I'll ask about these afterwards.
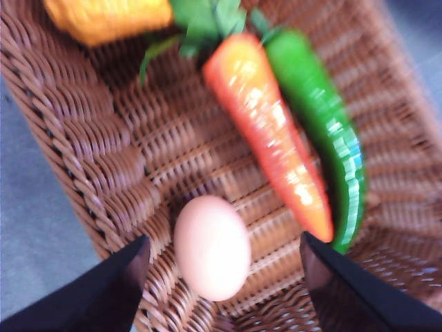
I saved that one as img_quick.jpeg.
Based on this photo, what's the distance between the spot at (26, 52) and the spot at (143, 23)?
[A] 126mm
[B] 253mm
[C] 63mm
[C] 63mm
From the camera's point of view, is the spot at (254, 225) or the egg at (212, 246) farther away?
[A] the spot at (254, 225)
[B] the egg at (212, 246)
[A] the spot at (254, 225)
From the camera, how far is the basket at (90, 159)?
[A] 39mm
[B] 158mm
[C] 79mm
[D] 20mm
[B] 158mm
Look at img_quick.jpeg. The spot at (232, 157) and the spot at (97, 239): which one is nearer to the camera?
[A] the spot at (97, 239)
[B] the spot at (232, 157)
[A] the spot at (97, 239)
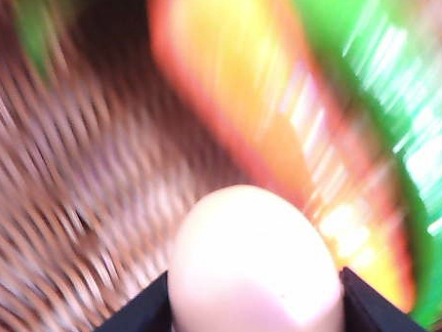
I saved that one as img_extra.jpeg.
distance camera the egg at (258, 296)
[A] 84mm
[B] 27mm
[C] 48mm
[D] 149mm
[A] 84mm
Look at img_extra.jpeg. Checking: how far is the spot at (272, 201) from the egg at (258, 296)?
26mm
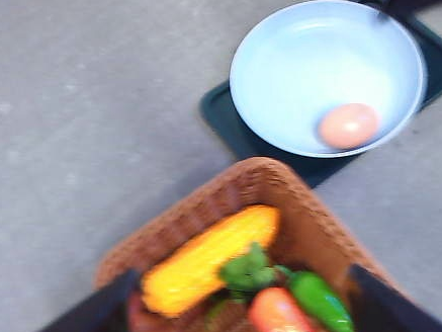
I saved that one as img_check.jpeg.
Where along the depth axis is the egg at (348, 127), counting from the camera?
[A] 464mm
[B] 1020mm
[A] 464mm
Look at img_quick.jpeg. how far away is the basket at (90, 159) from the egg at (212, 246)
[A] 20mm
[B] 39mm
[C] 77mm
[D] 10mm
[C] 77mm
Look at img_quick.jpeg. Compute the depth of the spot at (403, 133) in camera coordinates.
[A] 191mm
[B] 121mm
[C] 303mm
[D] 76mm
[A] 191mm
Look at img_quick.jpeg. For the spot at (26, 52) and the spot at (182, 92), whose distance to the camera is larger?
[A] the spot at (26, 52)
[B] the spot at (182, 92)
[B] the spot at (182, 92)
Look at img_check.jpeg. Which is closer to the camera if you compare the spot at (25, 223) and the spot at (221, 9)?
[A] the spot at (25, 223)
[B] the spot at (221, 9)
[A] the spot at (25, 223)
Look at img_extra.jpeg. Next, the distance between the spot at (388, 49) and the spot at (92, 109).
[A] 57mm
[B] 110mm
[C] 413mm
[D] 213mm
[B] 110mm
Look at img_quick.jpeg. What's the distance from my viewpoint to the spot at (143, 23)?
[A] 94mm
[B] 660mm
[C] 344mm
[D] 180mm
[D] 180mm
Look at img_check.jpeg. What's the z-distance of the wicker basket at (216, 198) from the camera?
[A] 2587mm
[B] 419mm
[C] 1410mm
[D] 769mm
[B] 419mm
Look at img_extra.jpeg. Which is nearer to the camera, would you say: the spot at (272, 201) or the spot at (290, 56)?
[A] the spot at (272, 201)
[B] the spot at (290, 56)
[A] the spot at (272, 201)
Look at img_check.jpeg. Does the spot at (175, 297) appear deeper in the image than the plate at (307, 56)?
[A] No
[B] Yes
[A] No
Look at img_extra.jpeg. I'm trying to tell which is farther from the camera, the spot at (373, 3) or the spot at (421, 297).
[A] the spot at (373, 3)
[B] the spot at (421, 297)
[B] the spot at (421, 297)
